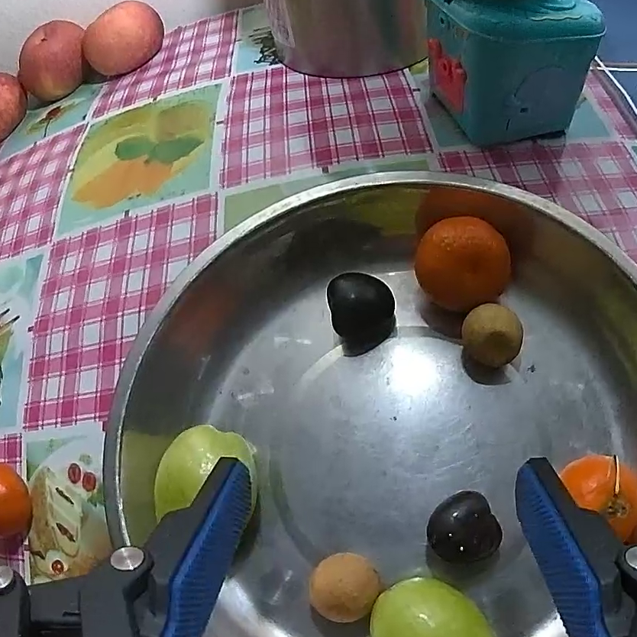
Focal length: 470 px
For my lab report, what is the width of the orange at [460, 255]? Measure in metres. 0.039
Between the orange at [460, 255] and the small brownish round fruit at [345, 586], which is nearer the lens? small brownish round fruit
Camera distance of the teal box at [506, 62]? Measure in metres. 0.187
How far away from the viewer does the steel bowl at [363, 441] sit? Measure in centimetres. 18.8
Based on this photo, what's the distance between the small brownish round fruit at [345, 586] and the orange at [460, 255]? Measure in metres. 0.130
